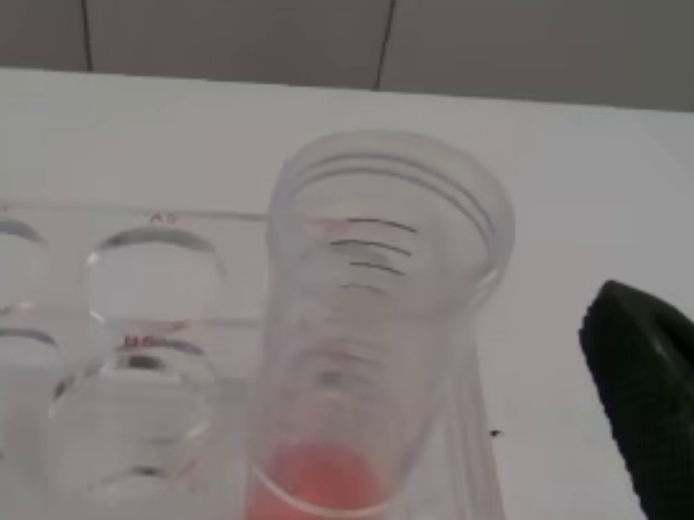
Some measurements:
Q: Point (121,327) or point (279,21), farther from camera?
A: Point (279,21).
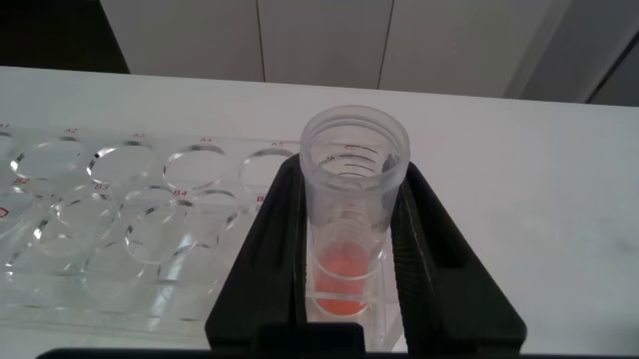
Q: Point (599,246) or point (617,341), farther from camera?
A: Point (599,246).
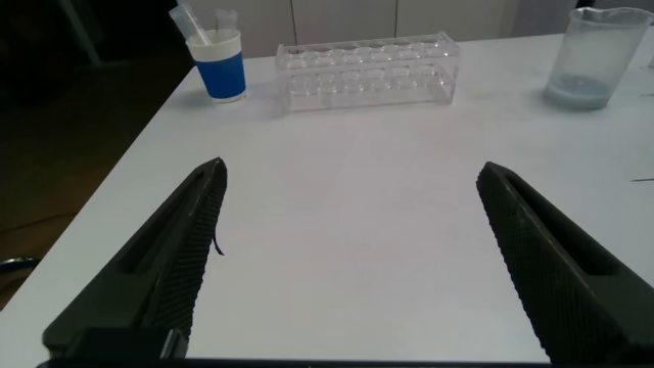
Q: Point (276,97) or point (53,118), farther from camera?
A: Point (53,118).
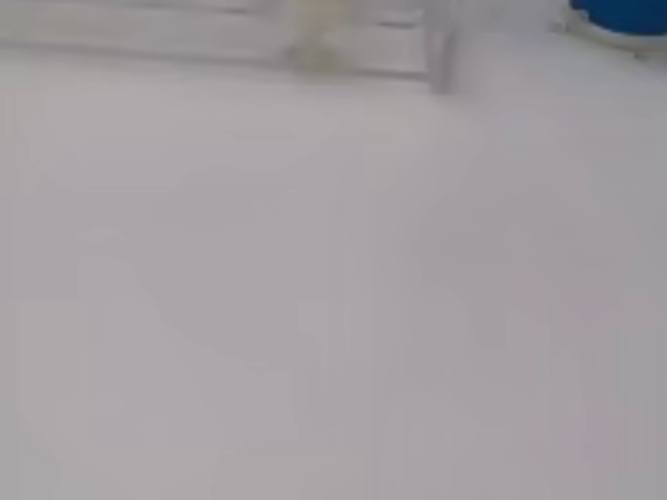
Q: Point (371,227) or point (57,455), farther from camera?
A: Point (371,227).
